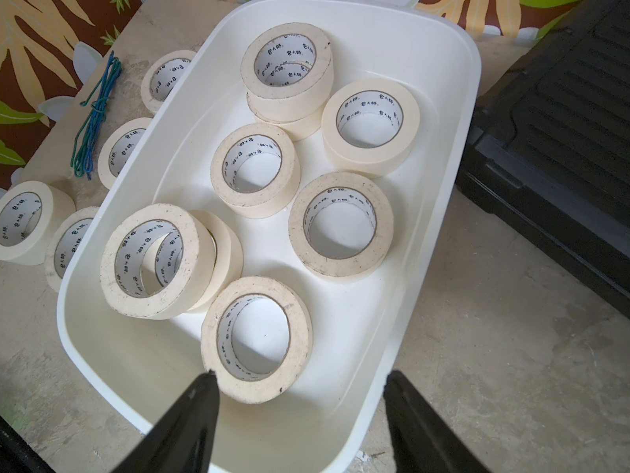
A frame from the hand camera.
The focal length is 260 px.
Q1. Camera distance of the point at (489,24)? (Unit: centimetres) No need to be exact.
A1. The point at (489,24) sits about 41 cm away.

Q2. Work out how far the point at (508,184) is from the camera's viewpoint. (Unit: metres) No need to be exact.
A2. It's about 0.26 m away.

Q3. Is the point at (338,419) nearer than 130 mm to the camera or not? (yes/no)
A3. No.

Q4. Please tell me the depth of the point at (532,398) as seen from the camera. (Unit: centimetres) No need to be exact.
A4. About 27 cm.

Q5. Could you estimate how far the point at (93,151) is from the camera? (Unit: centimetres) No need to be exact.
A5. Roughly 43 cm.

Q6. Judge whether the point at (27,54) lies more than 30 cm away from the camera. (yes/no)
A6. Yes.

